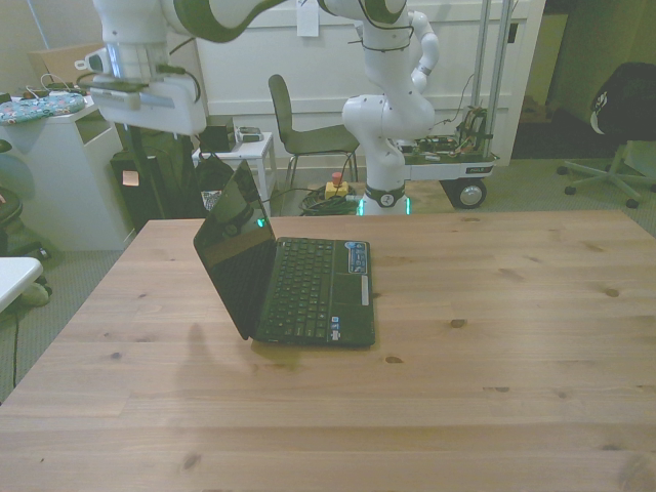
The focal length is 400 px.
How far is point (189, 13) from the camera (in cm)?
54.2
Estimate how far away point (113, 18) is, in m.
0.554
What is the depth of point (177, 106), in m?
0.604
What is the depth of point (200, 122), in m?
0.629
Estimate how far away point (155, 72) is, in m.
0.600
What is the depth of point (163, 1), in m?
0.581
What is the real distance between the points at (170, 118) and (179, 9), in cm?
15.0
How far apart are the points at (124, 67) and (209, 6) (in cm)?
15.7
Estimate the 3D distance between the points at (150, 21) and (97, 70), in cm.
13.0
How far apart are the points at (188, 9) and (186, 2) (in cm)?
0.8
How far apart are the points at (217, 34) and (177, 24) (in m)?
0.076
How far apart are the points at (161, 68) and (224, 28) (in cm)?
11.8
